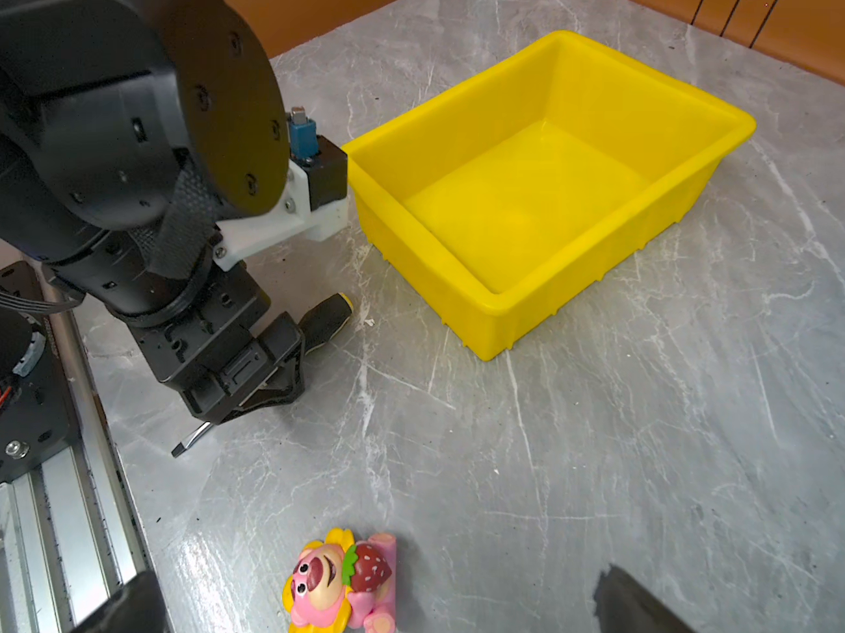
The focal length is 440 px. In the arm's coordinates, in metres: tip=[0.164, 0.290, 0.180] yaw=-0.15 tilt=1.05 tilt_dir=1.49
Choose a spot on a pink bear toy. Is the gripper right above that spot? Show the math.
Pink bear toy: at (339, 586)
Spot straight below the gripper: (411, 624)
Error right in the picture ≈ -0.034 m
Error up in the picture ≈ 0.015 m
Picture right, in the arm's axes = (cos(yaw), sin(yaw)) = (cos(-0.15), sin(-0.15)) = (0.989, -0.149)
Picture up, in the arm's axes = (-sin(yaw), cos(yaw)) = (0.149, 0.989)
Move = error right × picture right + error up × picture up = -0.034 × (0.989, -0.149) + 0.015 × (0.149, 0.989) = (-0.031, 0.020) m
Target = tip + move = (0.164, 0.290) + (-0.031, 0.020) = (0.133, 0.310) m
Length of the move = √((-0.031)² + 0.020²) = 0.037 m
Lined up (within 0.02 m)? 0.037 ≥ 0.02, so no
